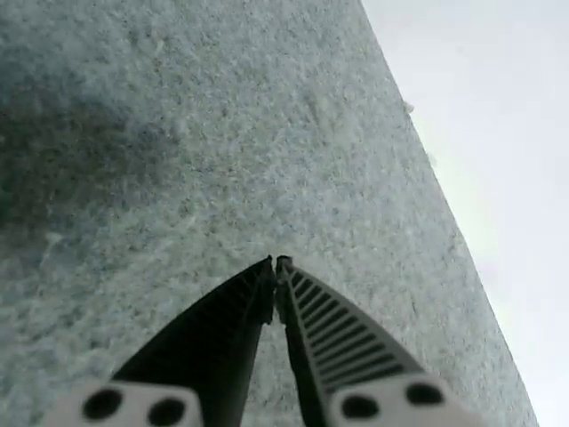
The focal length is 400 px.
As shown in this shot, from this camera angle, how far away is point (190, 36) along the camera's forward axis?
21.9 centimetres

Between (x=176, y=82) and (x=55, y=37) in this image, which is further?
(x=176, y=82)

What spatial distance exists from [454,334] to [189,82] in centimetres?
33.7

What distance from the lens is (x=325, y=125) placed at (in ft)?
0.991

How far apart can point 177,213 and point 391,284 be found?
20.1 cm

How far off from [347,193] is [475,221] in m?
0.230

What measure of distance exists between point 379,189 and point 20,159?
10.52 inches

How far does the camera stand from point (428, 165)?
44.3 centimetres

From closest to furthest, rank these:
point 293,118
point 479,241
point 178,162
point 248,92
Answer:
point 178,162
point 248,92
point 293,118
point 479,241

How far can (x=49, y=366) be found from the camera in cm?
13.4

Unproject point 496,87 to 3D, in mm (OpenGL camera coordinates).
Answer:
(205, 122, -387)

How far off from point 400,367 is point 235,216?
14.0cm

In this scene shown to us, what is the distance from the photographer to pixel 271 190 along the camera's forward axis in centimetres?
23.8

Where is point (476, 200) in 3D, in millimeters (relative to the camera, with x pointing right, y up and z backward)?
(214, 16, -445)

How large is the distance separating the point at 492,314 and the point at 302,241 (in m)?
0.355

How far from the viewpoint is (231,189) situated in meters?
0.215

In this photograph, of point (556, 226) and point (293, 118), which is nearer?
point (293, 118)

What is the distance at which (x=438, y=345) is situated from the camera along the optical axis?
1.181ft

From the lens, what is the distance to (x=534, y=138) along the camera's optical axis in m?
0.390

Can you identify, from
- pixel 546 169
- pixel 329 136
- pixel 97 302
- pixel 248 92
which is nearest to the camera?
pixel 97 302

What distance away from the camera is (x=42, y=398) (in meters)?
0.130

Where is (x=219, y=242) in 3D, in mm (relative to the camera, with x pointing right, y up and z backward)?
(-32, -14, -199)

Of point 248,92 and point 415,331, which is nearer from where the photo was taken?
point 248,92
